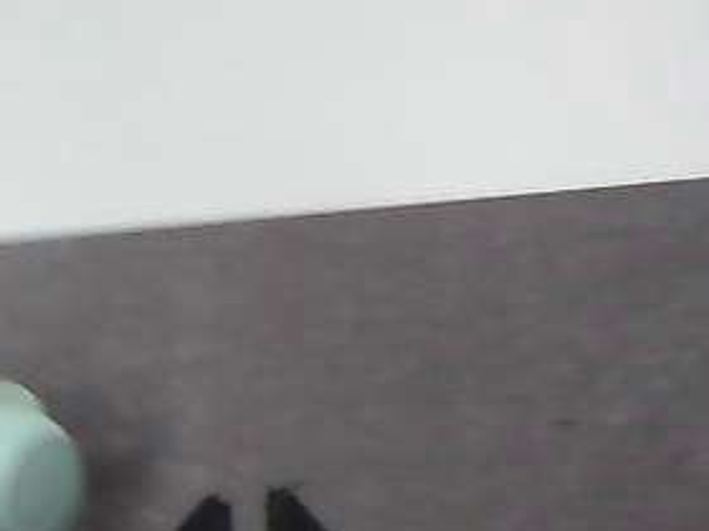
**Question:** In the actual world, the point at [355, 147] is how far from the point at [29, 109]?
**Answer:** 21.5 centimetres.

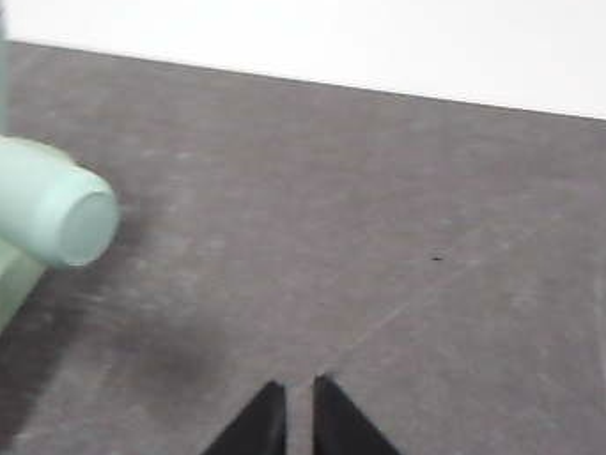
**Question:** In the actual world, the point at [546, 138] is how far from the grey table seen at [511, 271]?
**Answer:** 23.7 centimetres.

